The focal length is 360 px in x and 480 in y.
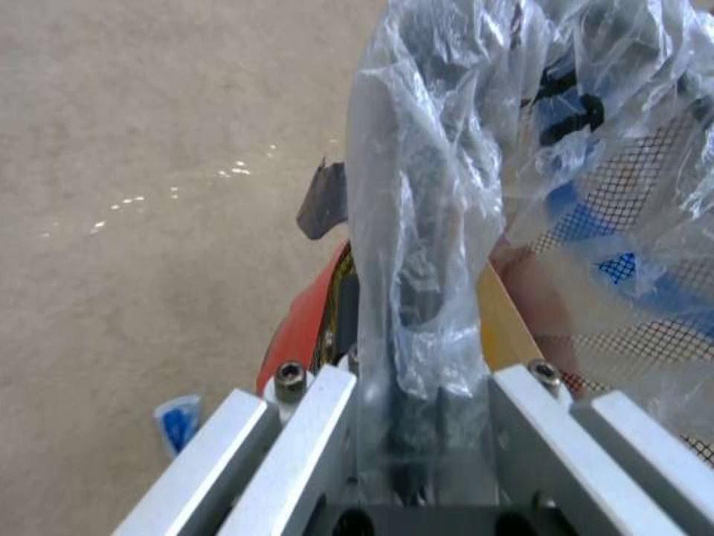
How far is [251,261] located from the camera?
518mm

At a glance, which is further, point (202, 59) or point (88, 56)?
point (202, 59)

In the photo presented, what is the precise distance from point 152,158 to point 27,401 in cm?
27.4

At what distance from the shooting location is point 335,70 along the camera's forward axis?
781mm

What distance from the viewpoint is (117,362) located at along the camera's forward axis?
1.321 ft

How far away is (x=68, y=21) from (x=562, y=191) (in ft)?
2.363

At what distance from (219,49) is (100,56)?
0.622ft

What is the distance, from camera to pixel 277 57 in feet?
2.376

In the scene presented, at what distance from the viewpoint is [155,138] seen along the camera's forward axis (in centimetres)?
53.8

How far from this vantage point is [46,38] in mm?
538

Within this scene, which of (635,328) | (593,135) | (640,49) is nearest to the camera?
(640,49)

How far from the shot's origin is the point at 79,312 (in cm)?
40.8

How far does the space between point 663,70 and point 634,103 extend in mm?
12

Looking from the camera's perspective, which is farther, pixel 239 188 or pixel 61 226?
pixel 239 188

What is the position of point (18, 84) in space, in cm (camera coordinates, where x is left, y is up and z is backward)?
(45.7, 18.4, -49.0)

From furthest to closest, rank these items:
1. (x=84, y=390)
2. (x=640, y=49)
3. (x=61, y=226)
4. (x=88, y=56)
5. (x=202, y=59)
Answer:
(x=202, y=59), (x=88, y=56), (x=61, y=226), (x=84, y=390), (x=640, y=49)

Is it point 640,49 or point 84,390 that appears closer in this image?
point 640,49

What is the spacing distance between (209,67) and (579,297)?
0.646m

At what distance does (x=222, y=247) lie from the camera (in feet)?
1.671

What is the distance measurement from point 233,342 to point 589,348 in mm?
388

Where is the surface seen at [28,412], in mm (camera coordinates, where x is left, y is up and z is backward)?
(323, -108, -356)

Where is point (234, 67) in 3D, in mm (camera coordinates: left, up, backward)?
(224, 273, -668)

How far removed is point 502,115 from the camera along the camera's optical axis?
0.357 ft
